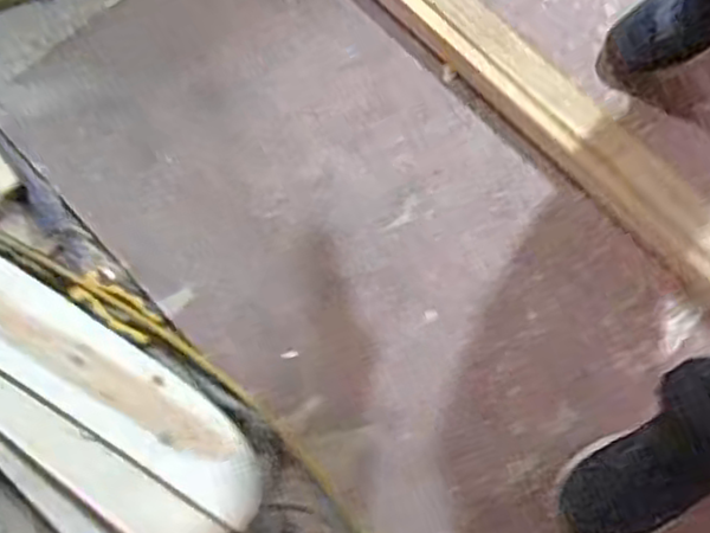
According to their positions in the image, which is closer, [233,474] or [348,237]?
[233,474]

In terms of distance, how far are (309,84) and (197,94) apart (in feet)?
0.475

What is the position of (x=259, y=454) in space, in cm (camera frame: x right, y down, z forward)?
(-10.6, 20.9, 95.1)

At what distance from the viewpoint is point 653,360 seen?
96.8cm

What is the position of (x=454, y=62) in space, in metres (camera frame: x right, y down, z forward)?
(0.128, -0.262, 1.103)

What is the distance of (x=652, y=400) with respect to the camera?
0.947m

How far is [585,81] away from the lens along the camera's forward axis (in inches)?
43.66

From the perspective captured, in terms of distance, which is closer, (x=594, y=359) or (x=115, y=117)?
(x=594, y=359)

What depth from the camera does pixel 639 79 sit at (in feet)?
3.535

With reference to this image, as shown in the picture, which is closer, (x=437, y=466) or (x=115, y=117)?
(x=437, y=466)

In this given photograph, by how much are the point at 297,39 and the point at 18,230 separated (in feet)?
1.403

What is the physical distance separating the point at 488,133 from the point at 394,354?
30.3cm

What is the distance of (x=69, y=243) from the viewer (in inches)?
41.27

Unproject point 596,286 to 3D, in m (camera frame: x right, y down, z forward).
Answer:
(0.283, 0.023, 1.007)

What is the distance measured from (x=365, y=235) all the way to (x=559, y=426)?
0.315m

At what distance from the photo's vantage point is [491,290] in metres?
1.017

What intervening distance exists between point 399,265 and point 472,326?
11.2 centimetres

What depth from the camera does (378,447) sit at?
0.960 meters

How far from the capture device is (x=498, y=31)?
3.691 feet

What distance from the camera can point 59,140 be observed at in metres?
1.101

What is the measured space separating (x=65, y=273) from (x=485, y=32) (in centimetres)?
61.6
